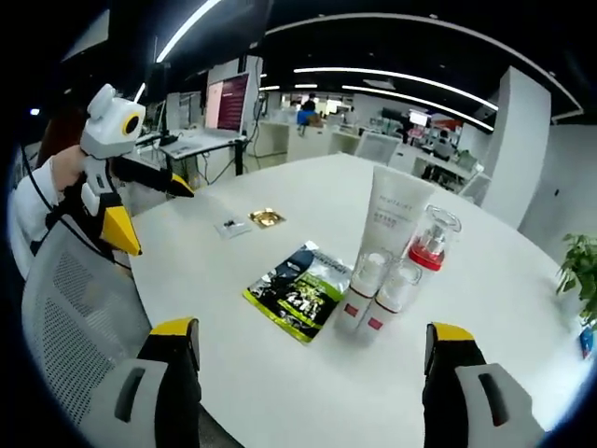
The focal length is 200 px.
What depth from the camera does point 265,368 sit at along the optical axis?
0.582ft

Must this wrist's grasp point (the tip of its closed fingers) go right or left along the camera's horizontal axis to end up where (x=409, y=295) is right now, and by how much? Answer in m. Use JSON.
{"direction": "right", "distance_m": 0.078}

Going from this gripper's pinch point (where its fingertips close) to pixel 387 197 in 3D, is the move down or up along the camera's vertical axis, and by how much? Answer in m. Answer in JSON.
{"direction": "up", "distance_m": 0.089}

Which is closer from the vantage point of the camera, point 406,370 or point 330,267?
point 406,370

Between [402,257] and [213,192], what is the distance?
0.533 m

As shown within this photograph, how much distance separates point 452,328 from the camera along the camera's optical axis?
0.255ft

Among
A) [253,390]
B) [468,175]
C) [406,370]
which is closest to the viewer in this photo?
[253,390]

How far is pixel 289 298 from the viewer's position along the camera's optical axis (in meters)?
0.262

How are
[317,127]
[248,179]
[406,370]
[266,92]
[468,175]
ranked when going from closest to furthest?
[406,370] < [248,179] < [468,175] < [317,127] < [266,92]

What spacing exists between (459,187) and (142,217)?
11.813 feet

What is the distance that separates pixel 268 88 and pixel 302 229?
18.467 feet

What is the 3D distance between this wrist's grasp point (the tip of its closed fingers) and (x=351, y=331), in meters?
0.110

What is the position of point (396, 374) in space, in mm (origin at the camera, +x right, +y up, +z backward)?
(105, -170, -175)

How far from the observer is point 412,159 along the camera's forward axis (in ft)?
6.709

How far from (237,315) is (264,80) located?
5.856 m

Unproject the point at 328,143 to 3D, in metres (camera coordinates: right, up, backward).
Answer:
(0.269, 1.251, -2.558)

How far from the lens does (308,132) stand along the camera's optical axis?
2.717 metres

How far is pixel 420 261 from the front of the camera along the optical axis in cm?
16.6

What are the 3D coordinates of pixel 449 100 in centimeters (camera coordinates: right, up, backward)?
(345.2, 327.7, -312.0)

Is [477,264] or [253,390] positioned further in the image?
[477,264]

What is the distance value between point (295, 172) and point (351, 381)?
27.56 inches

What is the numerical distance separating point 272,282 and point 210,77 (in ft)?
15.667

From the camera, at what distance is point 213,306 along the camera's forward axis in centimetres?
23.4

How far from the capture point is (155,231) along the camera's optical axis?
1.144 feet

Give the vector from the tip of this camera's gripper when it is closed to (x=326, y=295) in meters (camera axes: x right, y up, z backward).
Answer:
(0.013, -0.034, -0.143)

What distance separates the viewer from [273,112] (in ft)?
10.464
